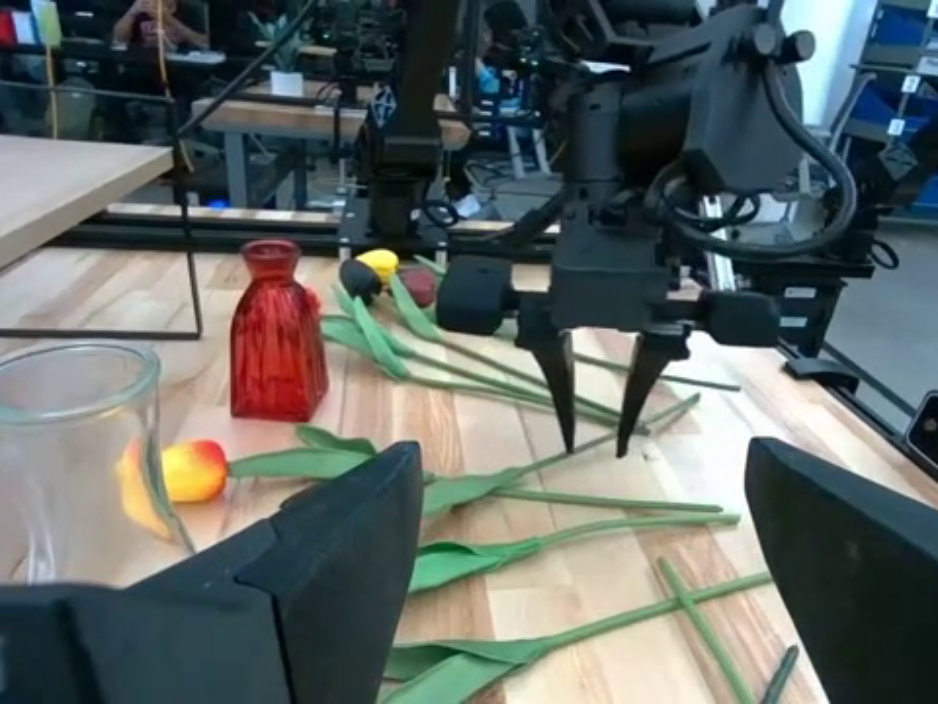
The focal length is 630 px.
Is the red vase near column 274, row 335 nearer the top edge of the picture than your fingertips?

Yes.

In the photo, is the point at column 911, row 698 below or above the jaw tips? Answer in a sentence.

In the photo, the point at column 911, row 698 is below the jaw tips.

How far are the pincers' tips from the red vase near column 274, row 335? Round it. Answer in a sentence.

Measured at the fingertips, my distance to the red vase near column 274, row 335 is 0.34 m.

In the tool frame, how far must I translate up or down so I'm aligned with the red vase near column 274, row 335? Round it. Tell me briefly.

Move 0.07 m down.

